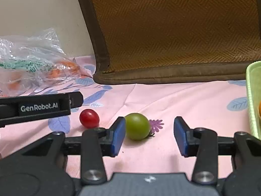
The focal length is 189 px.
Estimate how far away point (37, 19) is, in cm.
43.6
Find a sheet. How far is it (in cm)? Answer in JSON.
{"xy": [191, 101], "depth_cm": 24.9}
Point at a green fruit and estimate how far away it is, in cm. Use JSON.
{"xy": [137, 125], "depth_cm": 18.8}
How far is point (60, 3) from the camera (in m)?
0.400
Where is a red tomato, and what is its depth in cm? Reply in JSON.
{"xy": [89, 118], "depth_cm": 22.1}
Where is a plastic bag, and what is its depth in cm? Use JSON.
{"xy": [27, 63], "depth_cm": 37.3}
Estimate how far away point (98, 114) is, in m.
0.231
